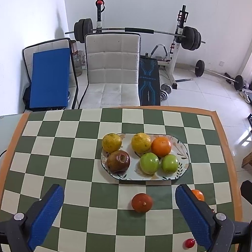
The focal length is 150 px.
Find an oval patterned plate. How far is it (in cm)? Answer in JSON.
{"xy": [183, 150], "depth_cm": 46.3}
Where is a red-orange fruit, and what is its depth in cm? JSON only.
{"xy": [141, 202], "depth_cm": 35.1}
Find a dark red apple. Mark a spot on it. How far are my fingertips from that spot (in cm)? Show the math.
Where the fingertips would meet: at (118, 182), depth ≈ 13.1 cm
Dark red apple: at (118, 161), depth ≈ 39.8 cm
Ahead = object depth - fingertip depth = 39.8 - 13.1 = 26.7 cm
Right of the fingertips ≈ 0.0 cm
Down from the fingertips ≈ 1.5 cm
Total distance = √(ahead² + right² + down²) = √(26.7² + 0.0² + 1.5²) = 26.7 cm
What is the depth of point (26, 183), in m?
0.417
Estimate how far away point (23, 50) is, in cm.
83.3
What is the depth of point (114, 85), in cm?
113.2
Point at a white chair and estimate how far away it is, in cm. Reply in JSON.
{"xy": [113, 72], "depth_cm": 107.4}
